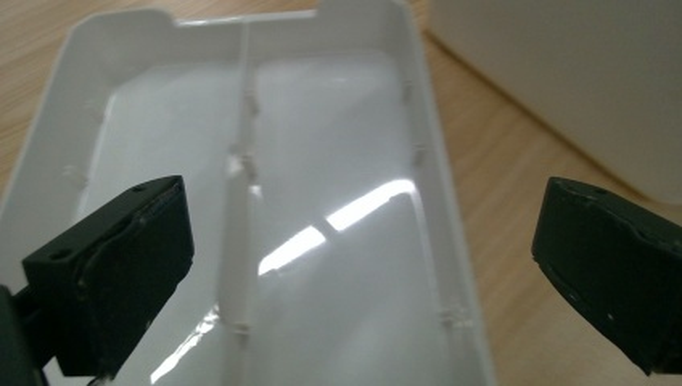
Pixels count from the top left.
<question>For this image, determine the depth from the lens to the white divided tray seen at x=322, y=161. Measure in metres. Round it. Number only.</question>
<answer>0.17</answer>
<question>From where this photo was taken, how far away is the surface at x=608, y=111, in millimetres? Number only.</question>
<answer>146</answer>
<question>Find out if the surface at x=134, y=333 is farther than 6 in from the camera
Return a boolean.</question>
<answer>false</answer>
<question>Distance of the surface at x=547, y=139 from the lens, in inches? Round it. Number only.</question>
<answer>7</answer>
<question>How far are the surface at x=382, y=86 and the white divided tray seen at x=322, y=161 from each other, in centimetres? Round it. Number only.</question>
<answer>6</answer>
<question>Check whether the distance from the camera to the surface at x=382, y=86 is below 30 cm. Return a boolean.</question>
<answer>true</answer>
